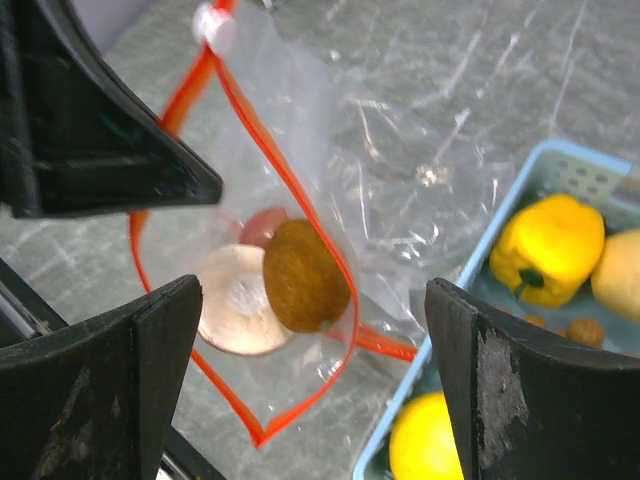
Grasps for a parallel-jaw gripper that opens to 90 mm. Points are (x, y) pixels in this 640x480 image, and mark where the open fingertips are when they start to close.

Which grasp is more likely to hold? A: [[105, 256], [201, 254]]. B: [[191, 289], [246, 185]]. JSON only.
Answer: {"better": "A", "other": "misses"}

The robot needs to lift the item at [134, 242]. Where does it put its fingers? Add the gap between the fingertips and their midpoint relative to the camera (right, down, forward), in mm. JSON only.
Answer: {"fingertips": [[142, 232], [150, 277]], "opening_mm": 29, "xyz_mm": [-104, 10, 224]}

